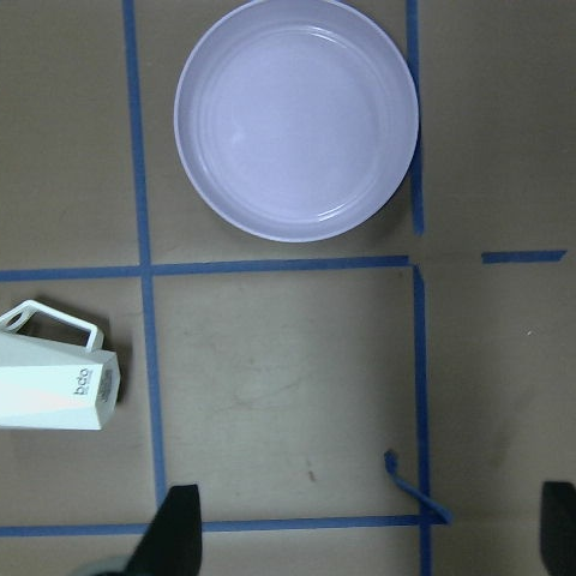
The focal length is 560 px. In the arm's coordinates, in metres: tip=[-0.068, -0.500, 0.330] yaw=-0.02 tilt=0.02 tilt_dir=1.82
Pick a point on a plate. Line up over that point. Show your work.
Plate: pixel (297, 111)
Spot straight below the gripper: (347, 322)
Gap right in the image ~ -0.042 m
Gap up in the image ~ 0.184 m
Image right, in the arm's axes = (cos(yaw), sin(yaw)) = (cos(-0.02), sin(-0.02)) = (1.000, -0.020)
Image up, in the arm's axes = (-sin(yaw), cos(yaw)) = (0.020, 1.000)
Move = gap right * image right + gap up * image up = -0.042 * (1.000, -0.020) + 0.184 * (0.020, 1.000) = (-0.038, 0.185) m
Target = tip + move = (-0.068, -0.500) + (-0.038, 0.185) = (-0.106, -0.315) m
Distance to move = sqrt((-0.038)**2 + 0.185**2) = 0.189 m
Lined up before moving (within 0.02 m)? 0.189 >= 0.02, so no
